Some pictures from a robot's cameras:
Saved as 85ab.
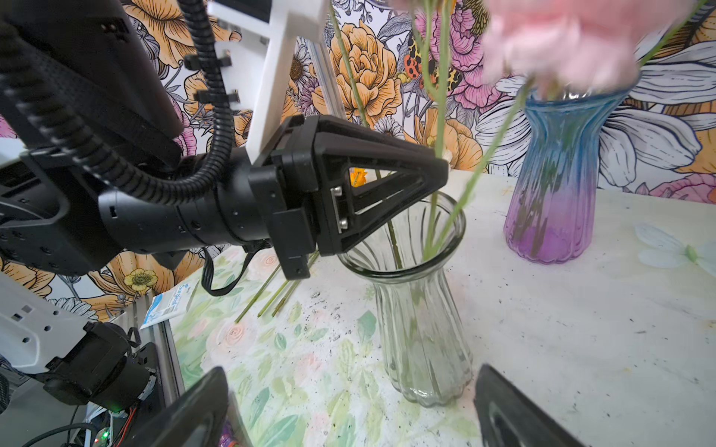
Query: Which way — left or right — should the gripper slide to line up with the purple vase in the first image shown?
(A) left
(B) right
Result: (B)
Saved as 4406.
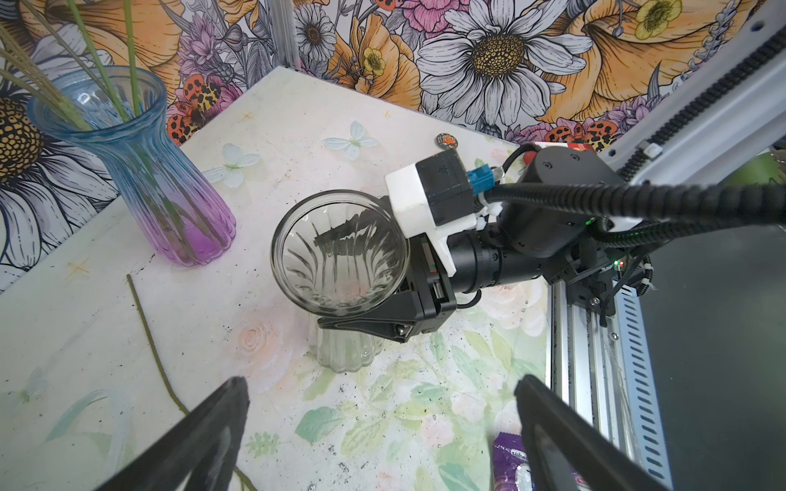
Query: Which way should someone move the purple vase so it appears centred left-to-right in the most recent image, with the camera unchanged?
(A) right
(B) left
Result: (A)
